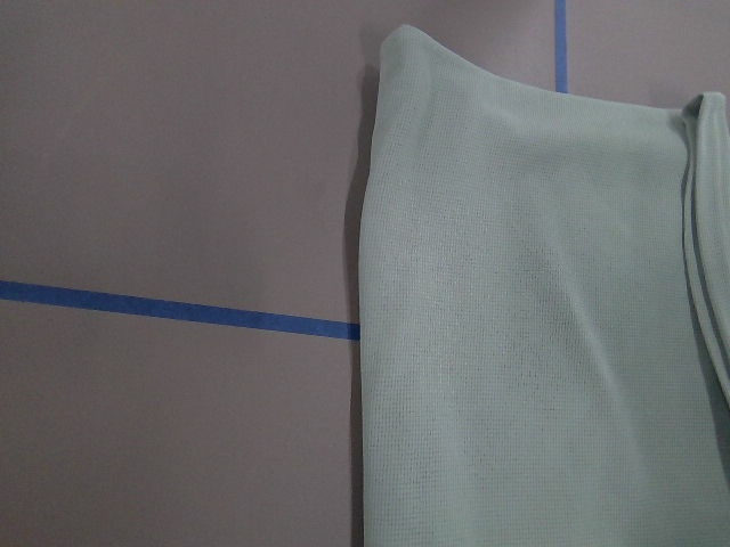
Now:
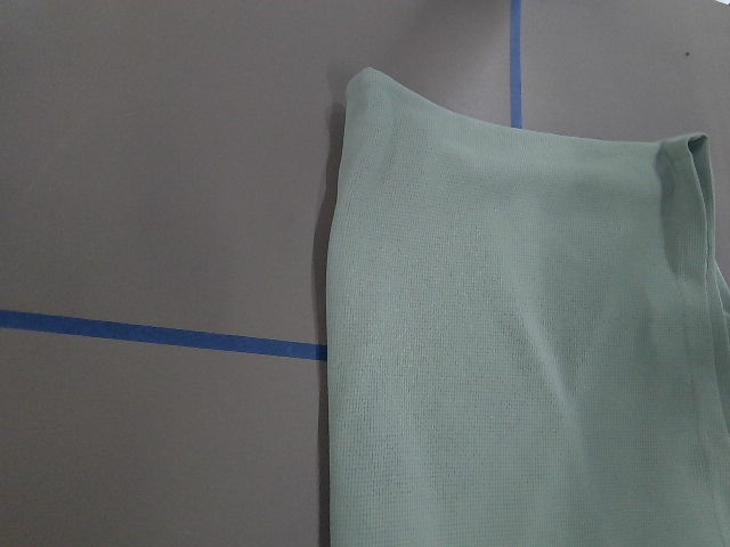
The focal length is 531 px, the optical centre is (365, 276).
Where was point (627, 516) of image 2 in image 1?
[679, 509]
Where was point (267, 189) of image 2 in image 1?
[296, 156]
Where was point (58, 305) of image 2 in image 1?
[77, 279]
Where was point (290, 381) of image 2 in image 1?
[321, 361]
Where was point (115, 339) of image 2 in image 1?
[137, 314]
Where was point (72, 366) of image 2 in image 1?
[92, 343]
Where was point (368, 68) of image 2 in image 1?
[405, 25]
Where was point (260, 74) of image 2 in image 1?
[288, 32]
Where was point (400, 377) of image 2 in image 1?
[438, 359]
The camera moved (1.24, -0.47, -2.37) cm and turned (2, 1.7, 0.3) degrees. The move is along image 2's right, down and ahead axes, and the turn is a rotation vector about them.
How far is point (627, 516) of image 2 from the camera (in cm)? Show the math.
Match in image 1: (679, 509)
Lens distortion: small
With the camera's turn undone = (679, 509) rotated by (-2, -1.7, -0.3) degrees = (664, 526)
Disparity in x = 664 - 627 = 37 px
Pixels from centre = 664 - 365 = 299 px
Depth = (focal length × move right - pixels from centre × move ahead) / disparity = (531 × 1.24 - 299 × (-2.37)) / 37 = (658.44 - (-708.63)) / 37 = 1367.07 / 37 = 36.9 cm
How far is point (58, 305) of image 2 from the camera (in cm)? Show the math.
Match in image 1: (77, 279)
Lens distortion: small
With the camera's turn undone = (77, 279) rotated by (-2, -1.7, -0.3) degrees = (56, 299)
Disparity in y = 299 - 305 = -6 px, too small to triangulate
Depth ≈ 30.9 cm
